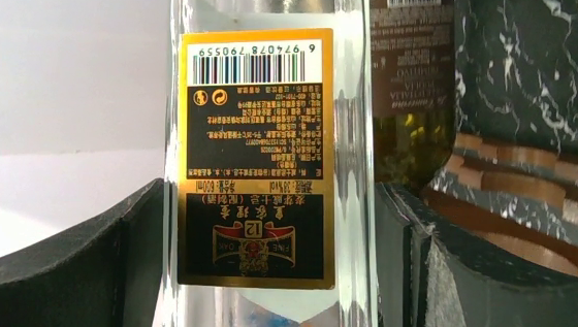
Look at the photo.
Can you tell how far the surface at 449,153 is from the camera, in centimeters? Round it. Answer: about 25 centimeters
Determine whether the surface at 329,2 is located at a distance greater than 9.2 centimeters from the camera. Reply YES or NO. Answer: YES
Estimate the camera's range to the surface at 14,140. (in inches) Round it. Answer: about 36 inches
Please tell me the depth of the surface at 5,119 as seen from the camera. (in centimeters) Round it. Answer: about 85 centimeters
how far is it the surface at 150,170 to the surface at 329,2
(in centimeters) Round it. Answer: about 95 centimeters
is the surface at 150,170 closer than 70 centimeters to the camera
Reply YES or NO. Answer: NO
